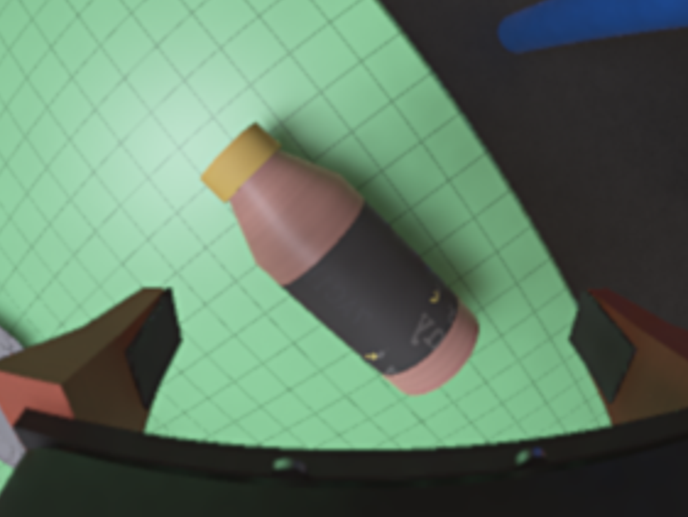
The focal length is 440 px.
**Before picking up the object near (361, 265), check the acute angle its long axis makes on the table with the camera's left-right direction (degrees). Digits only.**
46

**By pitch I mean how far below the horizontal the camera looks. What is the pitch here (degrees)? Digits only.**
69

